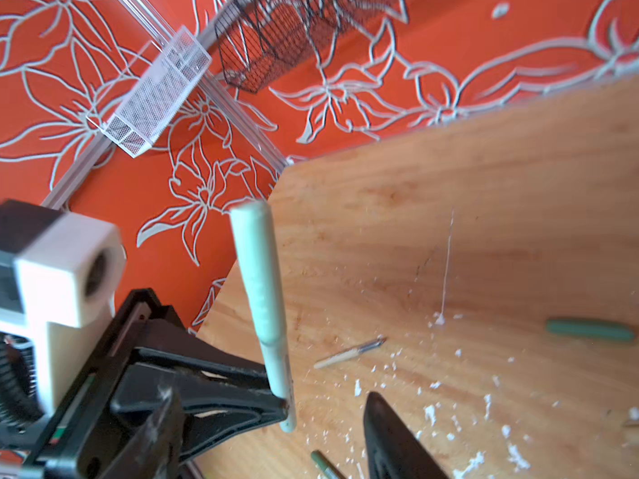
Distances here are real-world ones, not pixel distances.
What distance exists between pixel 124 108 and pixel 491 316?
2.162ft

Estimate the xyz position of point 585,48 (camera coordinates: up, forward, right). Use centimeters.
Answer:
(25.2, 48.7, 36.7)

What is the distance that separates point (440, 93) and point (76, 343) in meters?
0.666

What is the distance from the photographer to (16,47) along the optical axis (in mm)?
508

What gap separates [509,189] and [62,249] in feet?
1.704

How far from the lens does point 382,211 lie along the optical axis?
1.952 ft

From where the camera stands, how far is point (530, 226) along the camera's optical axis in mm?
426

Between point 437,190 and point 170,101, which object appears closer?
point 437,190

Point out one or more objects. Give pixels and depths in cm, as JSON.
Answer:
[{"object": "tan pen", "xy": [346, 353], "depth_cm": 46.4}]

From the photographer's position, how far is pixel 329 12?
0.541m

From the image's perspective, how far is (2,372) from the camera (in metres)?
0.108

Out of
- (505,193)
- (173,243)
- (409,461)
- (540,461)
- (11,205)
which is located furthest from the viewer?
(173,243)

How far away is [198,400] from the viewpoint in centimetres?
13.6

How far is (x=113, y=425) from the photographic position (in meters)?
0.129

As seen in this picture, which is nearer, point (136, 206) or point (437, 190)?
point (437, 190)

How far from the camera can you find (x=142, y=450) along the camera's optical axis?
0.065 metres

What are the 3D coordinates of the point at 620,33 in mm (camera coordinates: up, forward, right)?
(254, 463, 388)

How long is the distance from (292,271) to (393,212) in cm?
23.6
